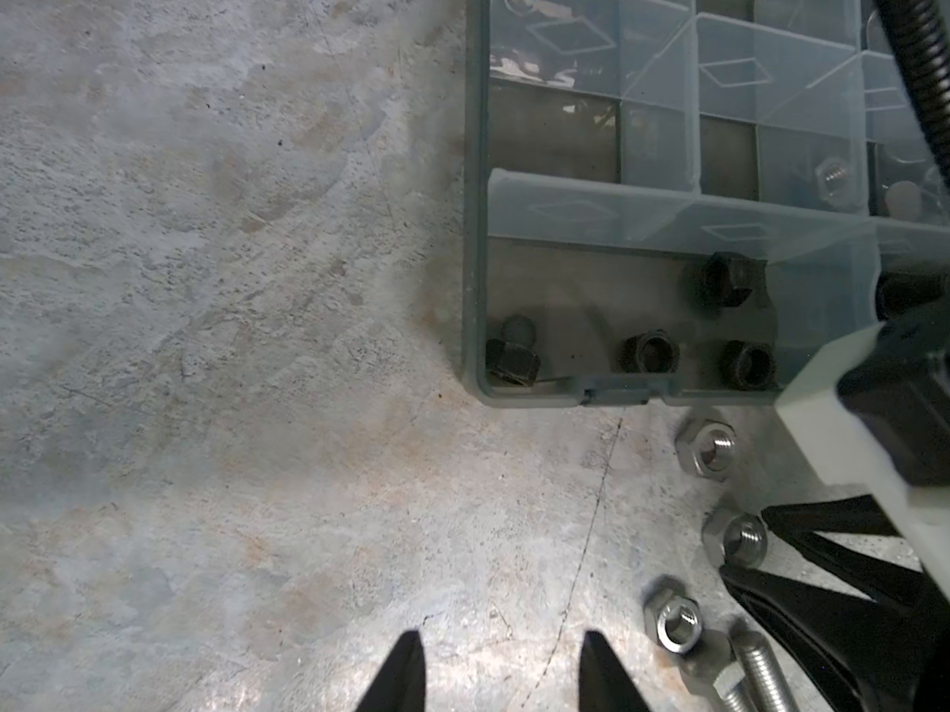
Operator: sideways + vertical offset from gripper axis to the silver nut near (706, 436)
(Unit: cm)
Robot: right by 9.5 centimeters, then down by 4.4 centimeters
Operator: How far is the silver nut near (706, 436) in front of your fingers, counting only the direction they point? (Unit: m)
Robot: 0.130 meters
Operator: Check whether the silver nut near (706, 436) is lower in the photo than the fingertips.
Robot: no
